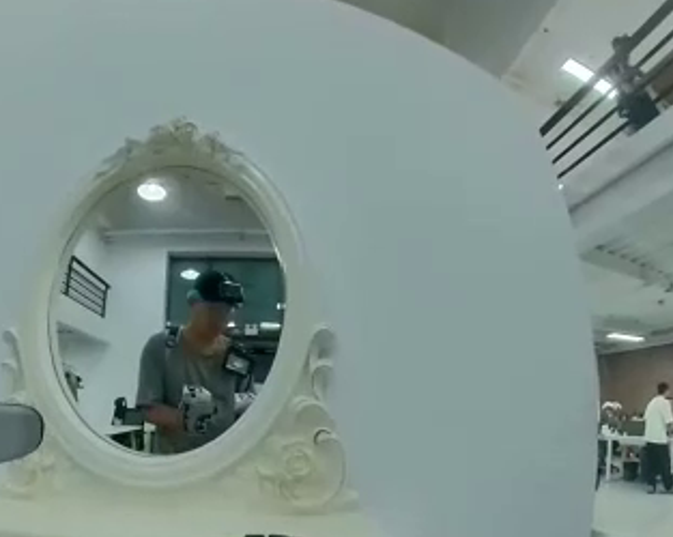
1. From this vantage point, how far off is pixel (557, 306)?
About 786 millimeters.
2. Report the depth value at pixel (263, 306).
About 593 millimeters.
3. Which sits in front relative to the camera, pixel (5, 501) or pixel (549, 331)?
Pixel (5, 501).
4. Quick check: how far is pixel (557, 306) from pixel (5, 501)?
About 1274 millimeters.
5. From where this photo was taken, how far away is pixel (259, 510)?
About 416 millimeters.
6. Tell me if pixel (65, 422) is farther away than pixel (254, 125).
Nope.
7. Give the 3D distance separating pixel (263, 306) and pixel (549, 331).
About 673 millimeters.
